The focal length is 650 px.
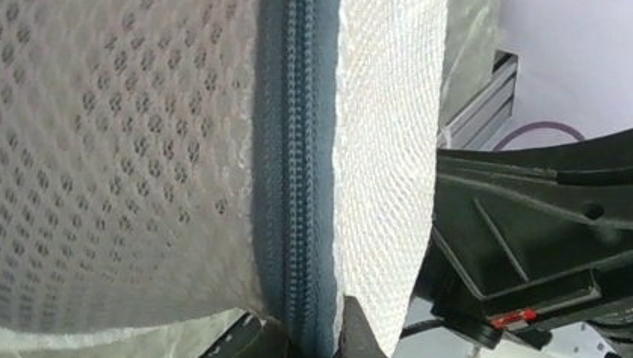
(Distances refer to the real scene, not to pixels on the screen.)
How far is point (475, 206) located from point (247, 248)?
0.172 metres

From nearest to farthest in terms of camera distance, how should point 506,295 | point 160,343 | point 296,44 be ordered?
1. point 296,44
2. point 506,295
3. point 160,343

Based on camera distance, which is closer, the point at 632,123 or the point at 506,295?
the point at 506,295

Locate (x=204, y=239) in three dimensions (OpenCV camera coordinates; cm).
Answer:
(-1.8, 1.0, 10.8)

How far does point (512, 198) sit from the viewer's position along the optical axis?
254 mm

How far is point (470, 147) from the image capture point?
26.62 inches

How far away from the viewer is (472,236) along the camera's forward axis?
270 mm

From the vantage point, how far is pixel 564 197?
0.830ft

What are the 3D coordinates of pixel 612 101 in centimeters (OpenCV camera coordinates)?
(30.6, -7.9, 66.1)

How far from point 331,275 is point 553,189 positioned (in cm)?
17.6

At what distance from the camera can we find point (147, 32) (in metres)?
0.103

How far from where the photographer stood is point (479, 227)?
267mm

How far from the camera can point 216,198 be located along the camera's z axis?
104mm

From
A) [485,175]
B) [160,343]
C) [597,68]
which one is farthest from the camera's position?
[597,68]

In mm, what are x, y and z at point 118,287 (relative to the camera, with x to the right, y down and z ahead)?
(-36, 20, 119)

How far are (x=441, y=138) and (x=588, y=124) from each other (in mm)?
200

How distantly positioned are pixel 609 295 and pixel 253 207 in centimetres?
21.6

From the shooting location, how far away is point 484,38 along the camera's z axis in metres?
0.613

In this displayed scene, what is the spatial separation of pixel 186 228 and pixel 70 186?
0.021 meters

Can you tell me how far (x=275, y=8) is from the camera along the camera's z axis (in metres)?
0.095

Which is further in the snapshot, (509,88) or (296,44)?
(509,88)

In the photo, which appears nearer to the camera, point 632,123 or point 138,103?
point 138,103

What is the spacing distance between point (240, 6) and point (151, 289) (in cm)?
5.3
